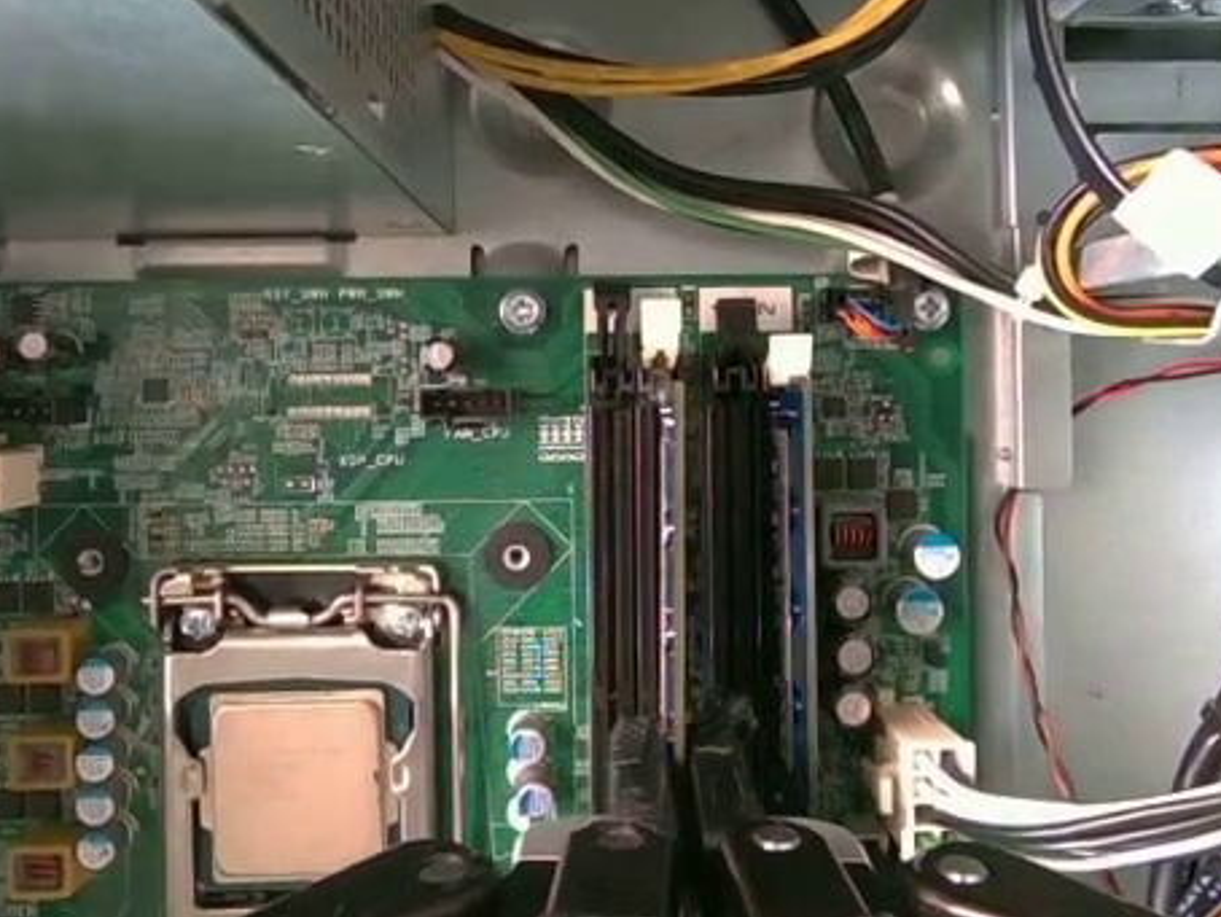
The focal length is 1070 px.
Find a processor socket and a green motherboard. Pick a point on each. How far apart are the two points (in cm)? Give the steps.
Processor socket: at (305, 767), depth ~ 18.1 cm
Green motherboard: at (294, 393), depth ~ 18.8 cm
Gap across the image ~ 6.4 cm
Depth gap = 18.8 - 18.1 = 0.7 cm
Distance = sqrt(gap across the image**2 + depth gap**2) = sqrt(6.4**2 + 0.7**2) = 6.4 cm
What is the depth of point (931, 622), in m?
0.181
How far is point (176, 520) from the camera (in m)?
0.186
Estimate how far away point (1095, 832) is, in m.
0.145
